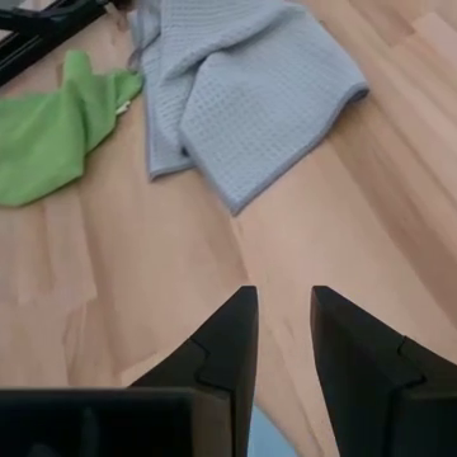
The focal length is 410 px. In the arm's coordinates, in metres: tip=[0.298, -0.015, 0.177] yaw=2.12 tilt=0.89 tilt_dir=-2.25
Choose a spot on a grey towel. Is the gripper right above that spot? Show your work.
Grey towel: at (251, 76)
Going straight down, the gripper lands at: (376, 380)
Gap right in the image: about -0.078 m
Gap up in the image: about 0.280 m
Image right, in the arm's axes = (cos(yaw), sin(yaw)) = (cos(2.12), sin(2.12)) = (-0.522, 0.853)
Image up, in the arm's axes = (-sin(yaw), cos(yaw)) = (-0.853, -0.522)
Move = gap right * image right + gap up * image up = -0.078 * (-0.522, 0.853) + 0.280 * (-0.853, -0.522) = (-0.198, -0.213) m
New position = tip + move = (0.298, -0.015) + (-0.198, -0.213) = (0.100, -0.228) m
Length of the move = sqrt((-0.198)^2 + (-0.213)^2) = 0.291 m
Lined up (within 0.02 m)? 0.291 >= 0.02, so no
